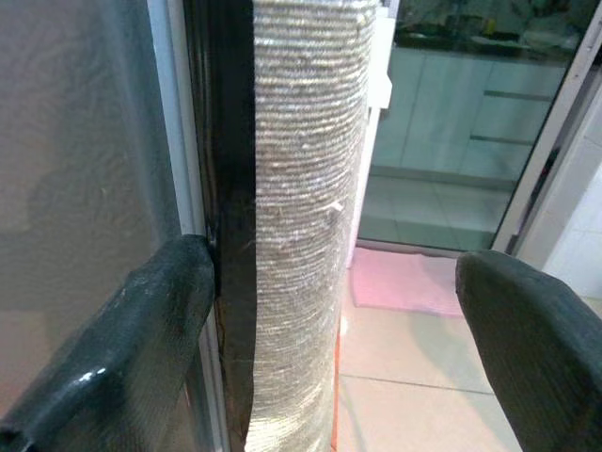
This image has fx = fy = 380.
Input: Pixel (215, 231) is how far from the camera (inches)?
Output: 3.4 in
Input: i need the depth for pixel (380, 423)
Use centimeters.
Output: 88.4 cm
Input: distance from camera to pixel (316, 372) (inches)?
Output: 5.0 in
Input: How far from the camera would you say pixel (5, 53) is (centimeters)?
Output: 7.4 cm
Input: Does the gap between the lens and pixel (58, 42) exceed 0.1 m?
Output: no
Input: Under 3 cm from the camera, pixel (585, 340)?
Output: no
